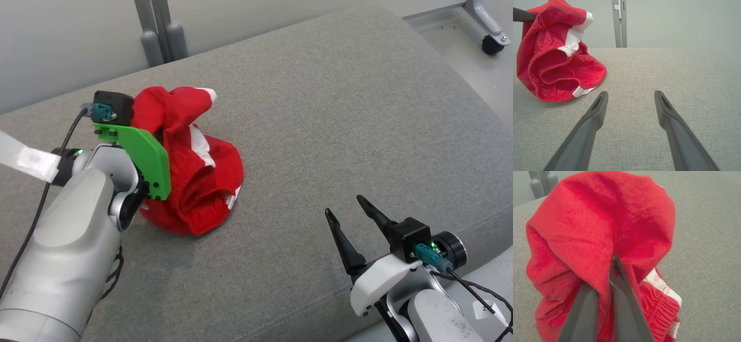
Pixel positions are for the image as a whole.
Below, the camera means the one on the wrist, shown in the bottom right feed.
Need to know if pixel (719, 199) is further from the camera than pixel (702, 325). Yes.
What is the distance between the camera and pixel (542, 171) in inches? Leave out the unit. 20.1
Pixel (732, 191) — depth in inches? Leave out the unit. 17.7
